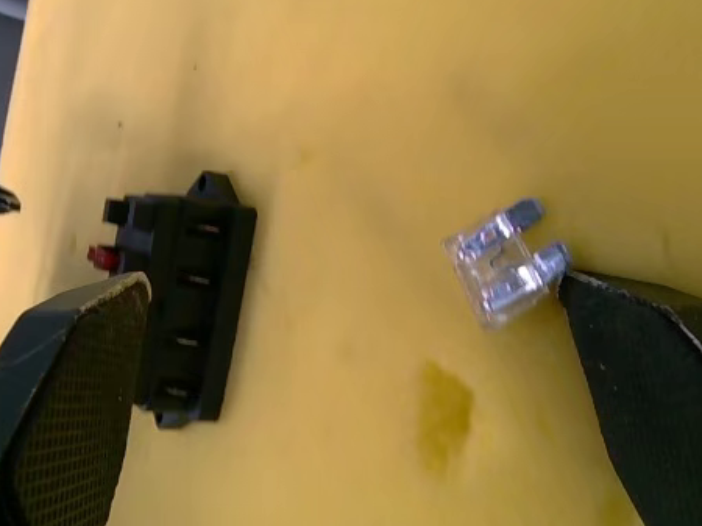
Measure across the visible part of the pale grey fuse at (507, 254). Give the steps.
Physical span: about 1.6 cm
Endpoints: (488, 221), (535, 303)
Span in the image = sqrt((535 - 488)^2 + (303 - 221)^2) = 95 px
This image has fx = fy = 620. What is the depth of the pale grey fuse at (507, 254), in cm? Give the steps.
Depth = focal length * physical span / span in the image = 620 * 1.6 / 95 = 10.4 cm
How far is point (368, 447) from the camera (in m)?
0.126
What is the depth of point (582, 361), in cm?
9.2
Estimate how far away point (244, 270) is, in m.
0.178
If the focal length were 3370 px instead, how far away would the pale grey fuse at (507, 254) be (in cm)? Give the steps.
Depth = focal length * physical span / span in the image = 3370 * 1.6 / 95 = 56.8 cm
